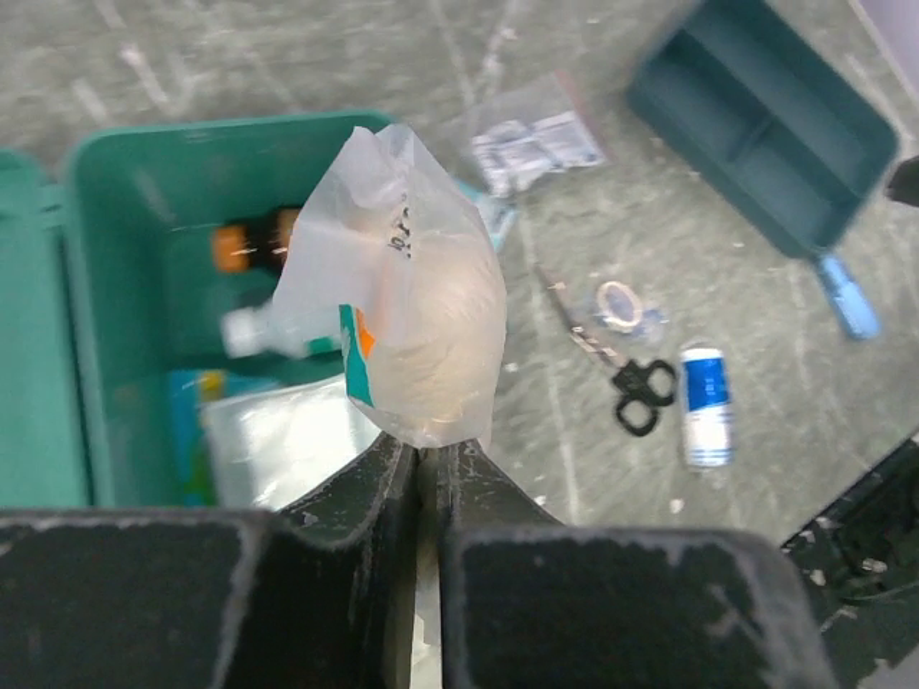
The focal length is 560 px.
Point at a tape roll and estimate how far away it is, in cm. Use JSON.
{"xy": [621, 305], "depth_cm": 40.7}
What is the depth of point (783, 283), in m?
0.462
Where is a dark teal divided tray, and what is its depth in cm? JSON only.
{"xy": [768, 121], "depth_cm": 46.2}
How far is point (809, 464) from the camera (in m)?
0.441
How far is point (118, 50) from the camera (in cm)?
37.7
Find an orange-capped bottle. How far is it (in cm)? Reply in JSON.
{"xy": [241, 244], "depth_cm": 33.7}
